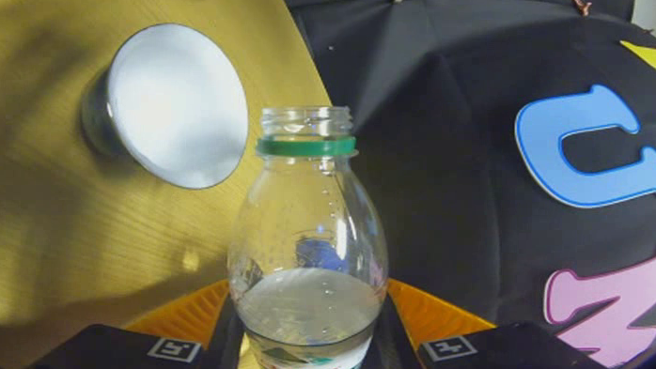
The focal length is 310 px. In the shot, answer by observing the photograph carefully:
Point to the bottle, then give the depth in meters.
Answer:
(307, 247), 0.098 meters

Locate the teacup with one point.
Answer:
(172, 102)

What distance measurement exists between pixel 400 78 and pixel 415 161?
181mm

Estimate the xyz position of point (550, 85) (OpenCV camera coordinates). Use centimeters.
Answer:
(41.7, -19.7, 41.5)

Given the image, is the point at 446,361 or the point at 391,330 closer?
the point at 446,361

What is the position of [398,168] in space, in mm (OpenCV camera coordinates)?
(135, -33, 557)

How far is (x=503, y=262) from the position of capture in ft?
1.402

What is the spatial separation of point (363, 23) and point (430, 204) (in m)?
0.438

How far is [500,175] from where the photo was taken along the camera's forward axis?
47.5cm

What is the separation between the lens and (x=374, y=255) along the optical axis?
0.108 meters

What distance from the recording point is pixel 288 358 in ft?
0.348

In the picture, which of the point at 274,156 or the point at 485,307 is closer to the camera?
the point at 274,156

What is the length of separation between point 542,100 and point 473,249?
330 mm

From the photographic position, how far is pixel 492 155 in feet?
1.563

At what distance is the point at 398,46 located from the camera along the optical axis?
1.701 feet

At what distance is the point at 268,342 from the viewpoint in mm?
105

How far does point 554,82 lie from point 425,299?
0.551 meters

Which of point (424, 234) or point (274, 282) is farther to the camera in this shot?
point (424, 234)

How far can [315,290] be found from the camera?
10.0 centimetres
